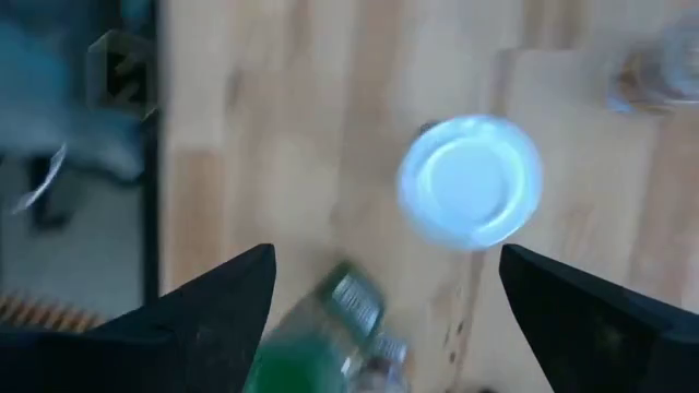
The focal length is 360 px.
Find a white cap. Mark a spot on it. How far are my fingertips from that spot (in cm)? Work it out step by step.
Where the fingertips would meet: pixel (389, 258), depth ≈ 10.9 cm
White cap: pixel (470, 174), depth ≈ 11.6 cm
Forward = object depth − fingertip depth = 11.6 − 10.9 = 0.7 cm
Right of the fingertips ≈ 2.7 cm
Down from the fingertips ≈ -2.6 cm
Straight-line distance = √(forward² + right² + down²) = √(0.7² + 2.7² + (-2.6)²) = 3.8 cm
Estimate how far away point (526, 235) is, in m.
0.214
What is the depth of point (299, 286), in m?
0.252
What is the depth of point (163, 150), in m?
0.264
